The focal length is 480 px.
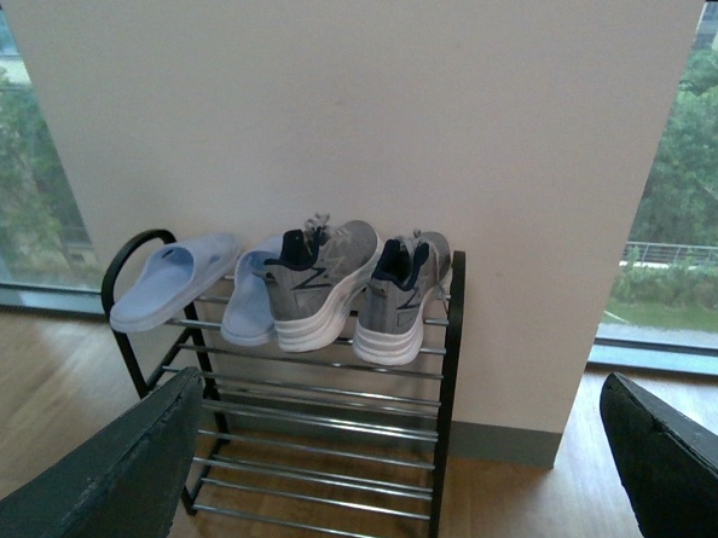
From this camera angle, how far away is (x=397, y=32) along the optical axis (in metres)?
0.548

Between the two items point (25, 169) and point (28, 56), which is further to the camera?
point (25, 169)

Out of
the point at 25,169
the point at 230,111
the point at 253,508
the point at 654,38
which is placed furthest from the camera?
the point at 25,169

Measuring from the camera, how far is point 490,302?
2.173 ft

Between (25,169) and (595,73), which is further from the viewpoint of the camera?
(25,169)

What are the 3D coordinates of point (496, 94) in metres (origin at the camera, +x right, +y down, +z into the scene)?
(0.160, -0.203, 0.560)

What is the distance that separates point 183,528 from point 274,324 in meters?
0.684

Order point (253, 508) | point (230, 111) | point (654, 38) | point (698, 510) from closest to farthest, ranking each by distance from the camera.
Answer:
point (698, 510), point (654, 38), point (230, 111), point (253, 508)

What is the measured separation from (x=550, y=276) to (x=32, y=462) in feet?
4.259

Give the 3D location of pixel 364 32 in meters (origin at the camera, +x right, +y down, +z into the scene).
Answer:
(0.006, -0.272, 0.554)

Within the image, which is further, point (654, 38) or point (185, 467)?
point (654, 38)

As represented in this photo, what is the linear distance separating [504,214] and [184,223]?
17.69 inches

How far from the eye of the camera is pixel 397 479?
105.2cm

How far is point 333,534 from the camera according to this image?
38.13 inches

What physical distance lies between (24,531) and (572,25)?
61.1 centimetres

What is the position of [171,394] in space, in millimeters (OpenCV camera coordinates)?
(-34, 23, 87)

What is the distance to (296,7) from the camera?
555 mm

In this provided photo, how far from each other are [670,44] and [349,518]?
95.5cm

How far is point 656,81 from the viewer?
52.9 centimetres

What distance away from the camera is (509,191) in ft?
1.963

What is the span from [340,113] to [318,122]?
3.0cm

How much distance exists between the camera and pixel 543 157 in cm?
58.1

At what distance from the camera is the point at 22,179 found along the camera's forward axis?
4.355 ft
